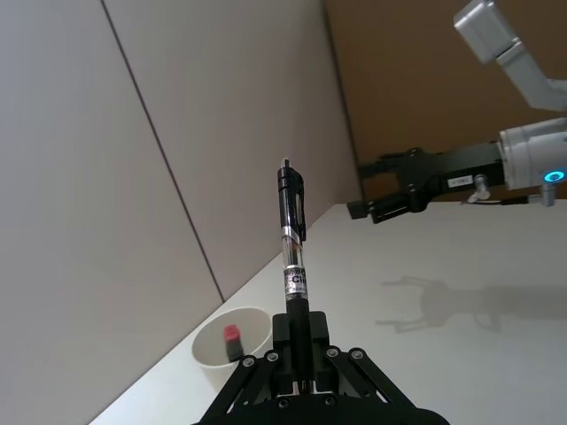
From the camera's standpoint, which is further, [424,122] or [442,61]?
[424,122]

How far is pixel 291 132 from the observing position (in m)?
0.78

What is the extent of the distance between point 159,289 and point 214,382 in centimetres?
24.5

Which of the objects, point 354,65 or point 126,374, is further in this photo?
point 354,65

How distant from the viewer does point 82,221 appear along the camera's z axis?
44.4cm

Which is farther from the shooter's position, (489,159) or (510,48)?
(489,159)

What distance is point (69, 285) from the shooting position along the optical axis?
432mm

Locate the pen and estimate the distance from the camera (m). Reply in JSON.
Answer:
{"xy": [294, 252], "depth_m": 0.176}

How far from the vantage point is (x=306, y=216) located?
0.83m

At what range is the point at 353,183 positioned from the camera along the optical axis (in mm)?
1010

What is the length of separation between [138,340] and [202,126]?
349 millimetres

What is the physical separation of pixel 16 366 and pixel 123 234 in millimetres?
188

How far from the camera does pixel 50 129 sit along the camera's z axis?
414 millimetres

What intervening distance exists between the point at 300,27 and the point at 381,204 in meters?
0.61

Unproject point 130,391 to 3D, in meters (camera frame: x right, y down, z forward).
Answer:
(-0.213, 0.255, 0.477)

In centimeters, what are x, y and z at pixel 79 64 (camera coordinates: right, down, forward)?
(-26.1, -18.2, 43.9)

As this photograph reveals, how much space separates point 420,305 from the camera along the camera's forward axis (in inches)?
19.41

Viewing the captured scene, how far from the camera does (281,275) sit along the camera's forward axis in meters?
0.66
